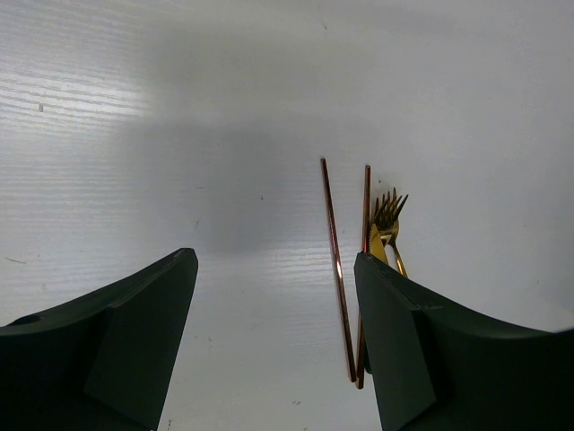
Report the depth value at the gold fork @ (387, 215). ~29.8 cm
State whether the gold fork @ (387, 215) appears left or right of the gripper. right
